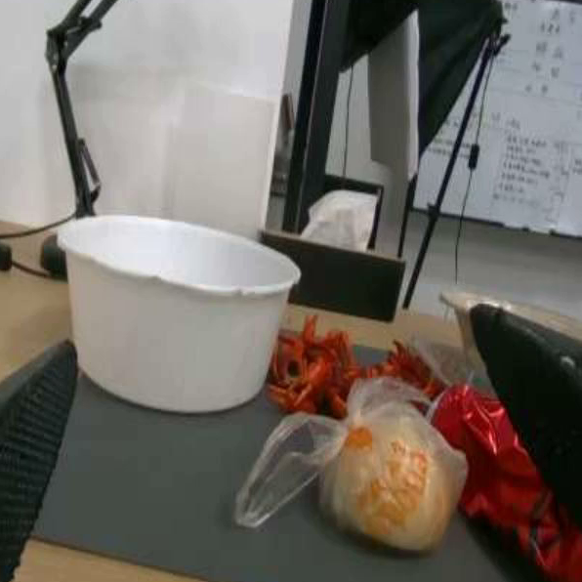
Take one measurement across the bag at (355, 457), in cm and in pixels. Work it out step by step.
True span ~ 12.4 cm
Edges: (264, 444), (465, 473)
Span in the image = sqrt((465 - 264)**2 + (473 - 444)**2) = 203 px
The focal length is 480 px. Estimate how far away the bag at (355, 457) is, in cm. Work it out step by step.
Distance from the camera = focal length * true span / span in the image = 480 * 12.4 / 203 = 29.3 cm
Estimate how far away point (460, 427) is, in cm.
33.5
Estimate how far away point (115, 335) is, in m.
0.367
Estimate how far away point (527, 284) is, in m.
2.873
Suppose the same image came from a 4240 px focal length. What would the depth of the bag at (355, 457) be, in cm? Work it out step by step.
Distance from the camera = focal length * true span / span in the image = 4240 * 12.4 / 203 = 259.0 cm
